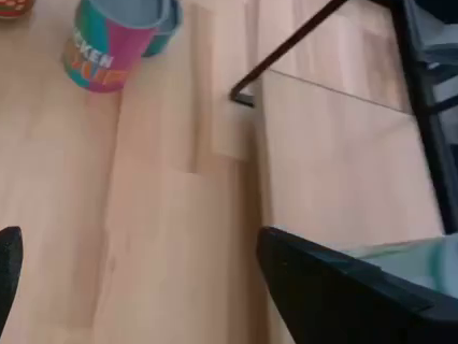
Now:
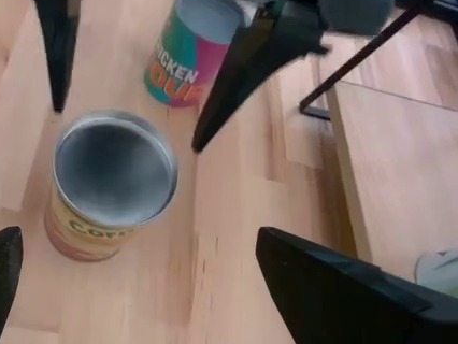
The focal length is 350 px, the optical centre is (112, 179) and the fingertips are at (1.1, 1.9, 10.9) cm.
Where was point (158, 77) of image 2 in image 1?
[73, 59]
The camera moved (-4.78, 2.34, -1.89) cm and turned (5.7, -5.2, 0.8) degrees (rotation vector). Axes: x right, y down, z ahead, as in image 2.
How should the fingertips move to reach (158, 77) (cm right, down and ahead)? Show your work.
In image 1: (73, 59)
Lens distortion: small
Without the rotation = (73, 59) rotated by (-5.7, 5.2, -0.8) degrees = (104, 98)
Disparity in x = 104 - 158 = -54 px
Pixels from centre = 104 - 112 = -8 px
Depth = (focal length * move right - pixels from centre * move ahead) / disparity = (350 * (-4.78) - (-8) * (-1.89)) / (-54) = (-1673 - 15.12) / (-54) = -1688.12 / (-54) = 31.3 cm
Right of the camera = (x - centre x) * depth / focal length = (158 - 112) * 31.3 / 350 = 4.1 cm
Down from the camera = (y - centre y) * depth / focal length = (77 - 179) * 31.3 / 350 = -9.1 cm
From the fingertips = (right, down, depth) - fingertips = (4.1, -9.1, 31.3) - (1.1, 1.9, 10.9) = (3.0, -11.0, 20.4) cm
If I closed now, would that point be between the fingertips? no
